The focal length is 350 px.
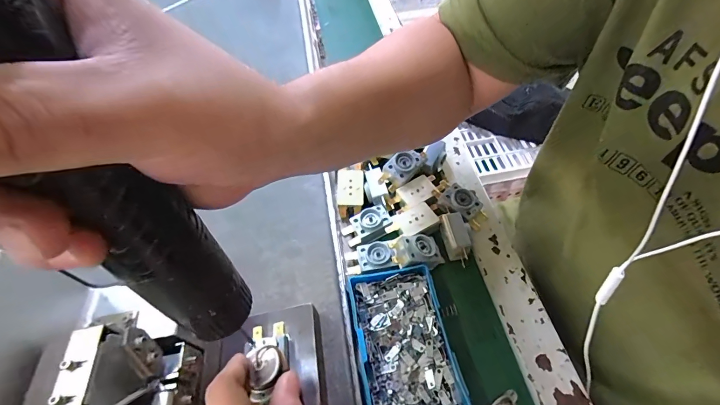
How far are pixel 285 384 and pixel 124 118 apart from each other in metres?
0.184

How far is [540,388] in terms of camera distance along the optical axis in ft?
0.855

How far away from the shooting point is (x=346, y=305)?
0.963 feet

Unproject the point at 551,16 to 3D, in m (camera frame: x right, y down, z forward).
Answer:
(0.125, -0.121, 0.220)

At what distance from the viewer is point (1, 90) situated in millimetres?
71

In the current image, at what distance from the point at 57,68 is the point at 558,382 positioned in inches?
12.88

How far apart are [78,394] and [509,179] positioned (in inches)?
25.21

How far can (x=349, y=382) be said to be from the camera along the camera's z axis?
25.7cm

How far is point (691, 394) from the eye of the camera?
21.7 cm

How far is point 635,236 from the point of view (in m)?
0.242

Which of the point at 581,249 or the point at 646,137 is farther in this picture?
the point at 581,249

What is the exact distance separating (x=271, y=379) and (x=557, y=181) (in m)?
0.281

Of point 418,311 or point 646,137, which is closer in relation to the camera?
point 646,137

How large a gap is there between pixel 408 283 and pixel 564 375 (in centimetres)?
13.5

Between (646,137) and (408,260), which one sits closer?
(646,137)

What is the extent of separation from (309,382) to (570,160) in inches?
10.47

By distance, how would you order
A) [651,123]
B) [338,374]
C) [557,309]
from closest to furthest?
[651,123]
[338,374]
[557,309]

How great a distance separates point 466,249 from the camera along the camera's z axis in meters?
0.315

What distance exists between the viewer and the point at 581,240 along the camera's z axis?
288 mm

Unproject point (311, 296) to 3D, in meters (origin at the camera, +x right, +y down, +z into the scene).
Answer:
(-0.039, 0.077, 0.293)

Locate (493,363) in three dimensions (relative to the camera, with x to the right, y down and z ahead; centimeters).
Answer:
(11.2, 13.4, 29.0)

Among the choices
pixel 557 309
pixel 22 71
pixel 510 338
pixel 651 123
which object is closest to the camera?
pixel 22 71

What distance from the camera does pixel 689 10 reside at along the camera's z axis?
0.560 ft
